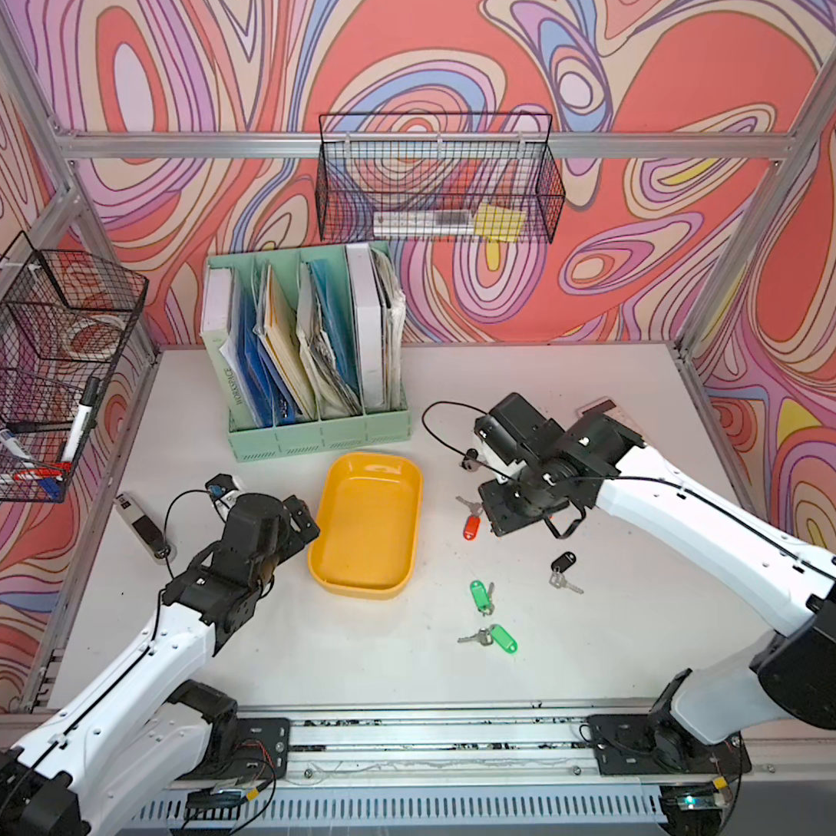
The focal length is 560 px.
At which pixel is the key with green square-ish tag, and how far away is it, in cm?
(496, 632), 84.7 cm
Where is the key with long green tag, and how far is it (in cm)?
(483, 596), 88.9 cm
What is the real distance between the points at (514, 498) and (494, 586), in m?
0.297
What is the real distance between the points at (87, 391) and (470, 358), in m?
0.783
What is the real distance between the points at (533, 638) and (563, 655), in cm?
5.3
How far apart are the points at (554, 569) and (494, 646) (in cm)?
16.0
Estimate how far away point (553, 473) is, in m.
0.534
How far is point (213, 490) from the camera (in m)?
0.735
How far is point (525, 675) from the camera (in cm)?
82.7
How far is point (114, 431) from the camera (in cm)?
113.9
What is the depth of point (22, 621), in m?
0.848
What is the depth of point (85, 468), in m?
1.026
